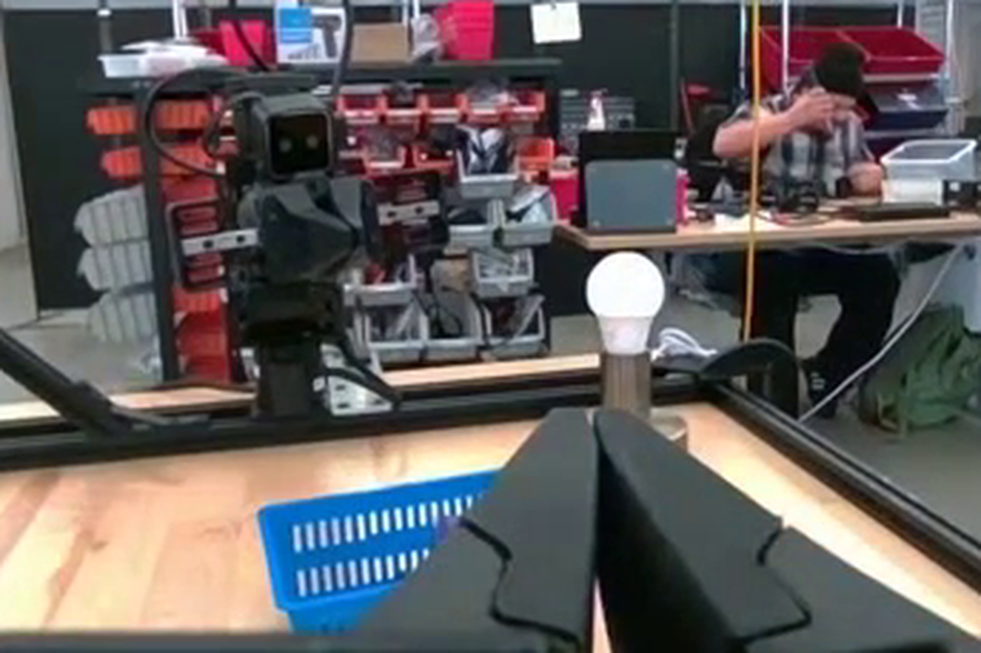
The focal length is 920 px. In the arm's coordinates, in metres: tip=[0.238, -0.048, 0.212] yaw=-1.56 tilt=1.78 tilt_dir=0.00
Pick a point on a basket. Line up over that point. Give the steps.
Basket: at (352, 540)
Spot straight below the gripper: below the image
Gap right in the image ≈ -0.097 m
Gap up in the image ≈ 0.375 m
Image right, in the arm's axes = (cos(yaw), sin(yaw)) = (cos(-1.56), sin(-1.56)) = (0.011, -1.000)
Image up, in the arm's axes = (-sin(yaw), cos(yaw)) = (1.000, 0.011)
Move = gap right × image right + gap up × image up = -0.097 × (0.011, -1.000) + 0.375 × (1.000, 0.011) = (0.374, 0.101) m
New position = tip + move = (0.238, -0.048) + (0.374, 0.101) = (0.612, 0.053) m
Length of the move = √(0.374² + 0.101²) = 0.387 m
Lined up before moving (within 0.02 m)? 0.387 ≥ 0.02, so no
